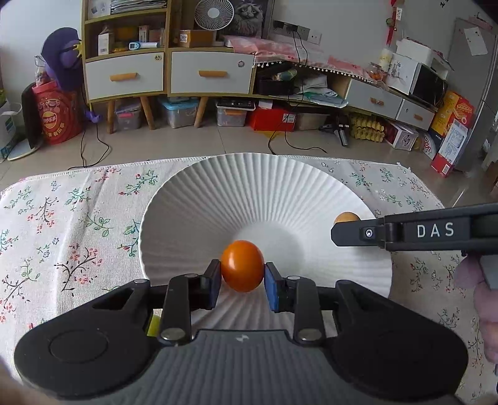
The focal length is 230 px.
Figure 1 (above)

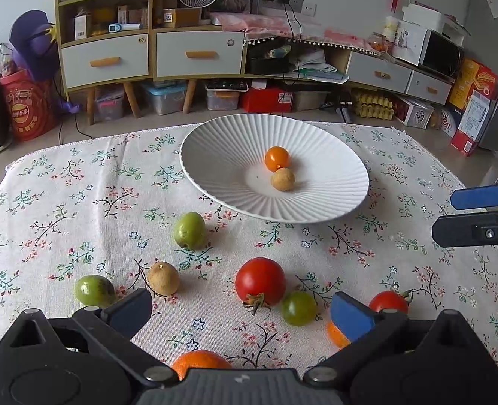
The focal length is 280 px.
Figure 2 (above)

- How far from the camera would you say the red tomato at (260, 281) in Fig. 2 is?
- 0.195 metres from the camera.
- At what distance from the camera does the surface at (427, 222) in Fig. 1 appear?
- Maybe 0.076 metres.
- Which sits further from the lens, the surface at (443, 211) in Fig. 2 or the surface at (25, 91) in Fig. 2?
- The surface at (25, 91) in Fig. 2, it's more distant.
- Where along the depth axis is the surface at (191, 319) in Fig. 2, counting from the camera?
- Somewhere near 0.194 metres.
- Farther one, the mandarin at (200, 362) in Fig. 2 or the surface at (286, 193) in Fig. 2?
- The surface at (286, 193) in Fig. 2 is farther.
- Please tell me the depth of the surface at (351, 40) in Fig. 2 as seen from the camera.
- I'd say 1.164 metres.
